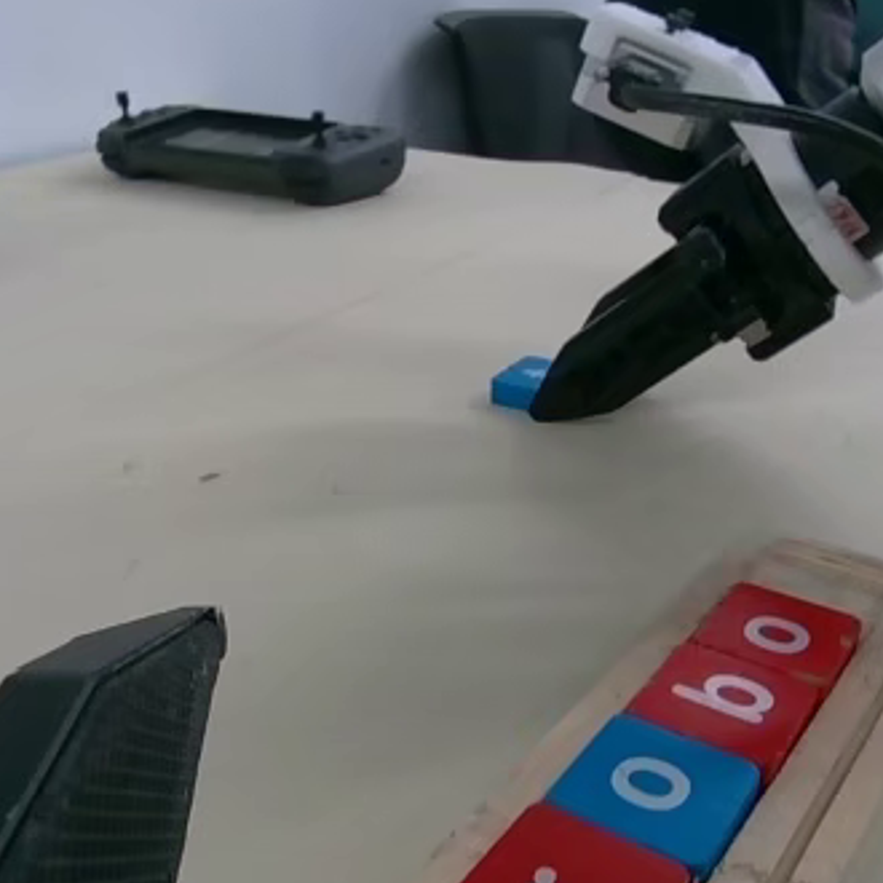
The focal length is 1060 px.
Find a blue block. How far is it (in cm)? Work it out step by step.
Pixel: (648, 782)
Edge pixels: (585, 749), (740, 828)
Apparent span = √((740 − 585)² + (828 − 749)²) = 174 px
Actual span ≈ 3.4 cm
Depth = focal length × actual span ÷ apparent span = 1060 × 3.4 ÷ 174 = 20.7 cm
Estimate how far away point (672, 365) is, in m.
0.37
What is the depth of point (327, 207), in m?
0.67
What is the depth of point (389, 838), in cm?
20.9
